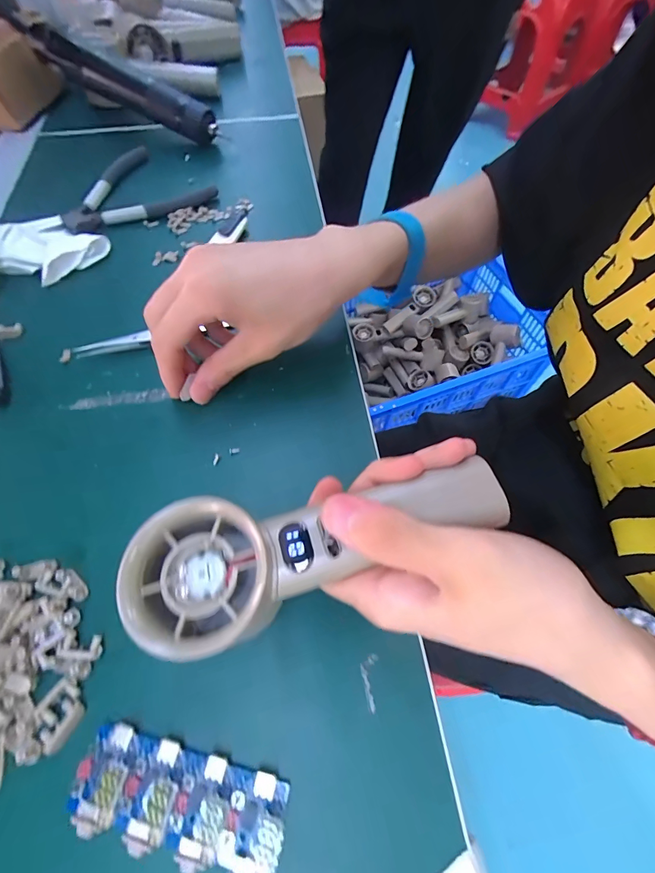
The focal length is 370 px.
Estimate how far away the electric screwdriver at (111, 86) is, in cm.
41.1
